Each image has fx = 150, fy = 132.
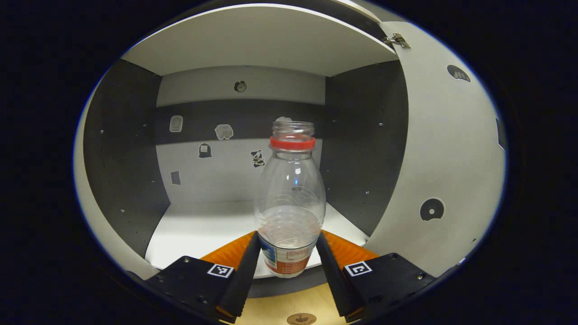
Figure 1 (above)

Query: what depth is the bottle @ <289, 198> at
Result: 10cm.
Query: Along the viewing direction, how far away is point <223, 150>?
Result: 35cm.
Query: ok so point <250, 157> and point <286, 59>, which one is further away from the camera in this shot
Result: Point <250, 157>.
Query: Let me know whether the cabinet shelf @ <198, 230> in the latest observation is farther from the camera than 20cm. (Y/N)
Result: Y.
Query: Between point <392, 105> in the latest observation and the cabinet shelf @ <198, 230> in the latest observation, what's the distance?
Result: 50cm.
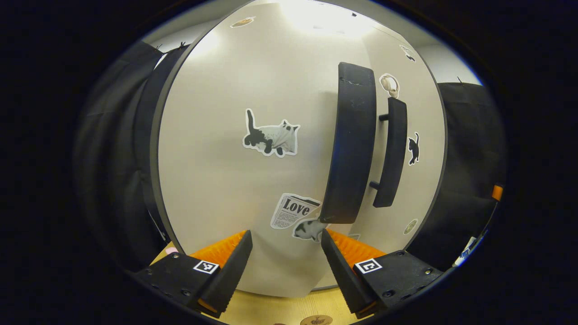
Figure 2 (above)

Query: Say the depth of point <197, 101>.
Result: 12cm.
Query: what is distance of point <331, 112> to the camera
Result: 14cm.
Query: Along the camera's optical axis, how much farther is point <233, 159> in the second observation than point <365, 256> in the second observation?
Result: 6cm.
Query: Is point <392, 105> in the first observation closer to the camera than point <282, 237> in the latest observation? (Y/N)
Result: N.
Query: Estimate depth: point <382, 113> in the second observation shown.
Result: 14cm.
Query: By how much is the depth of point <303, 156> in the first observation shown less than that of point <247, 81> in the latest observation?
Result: 2cm.
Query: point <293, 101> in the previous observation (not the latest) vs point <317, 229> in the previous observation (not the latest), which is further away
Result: Point <293, 101> in the previous observation (not the latest).
